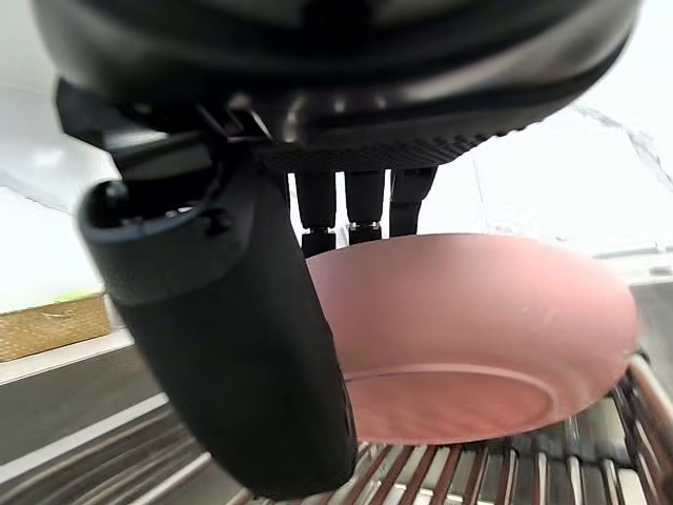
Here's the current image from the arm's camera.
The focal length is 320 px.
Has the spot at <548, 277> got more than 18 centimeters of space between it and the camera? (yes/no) no
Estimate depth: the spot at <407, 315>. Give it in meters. I'd estimate 0.083 meters.
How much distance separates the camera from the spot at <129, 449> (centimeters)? Estimated at 18.3 centimeters.
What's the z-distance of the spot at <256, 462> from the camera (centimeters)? 6.2 centimeters from the camera.
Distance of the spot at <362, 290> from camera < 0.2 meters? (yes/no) yes
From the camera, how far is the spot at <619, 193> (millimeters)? The camera is 334 millimeters from the spot at <619, 193>.
